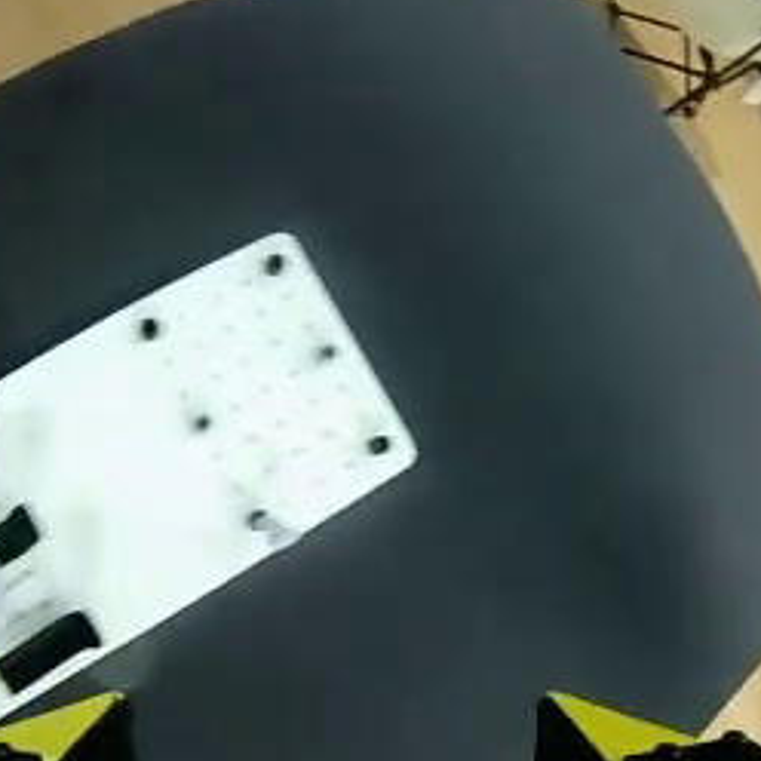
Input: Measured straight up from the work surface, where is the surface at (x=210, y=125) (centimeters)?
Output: 0.0
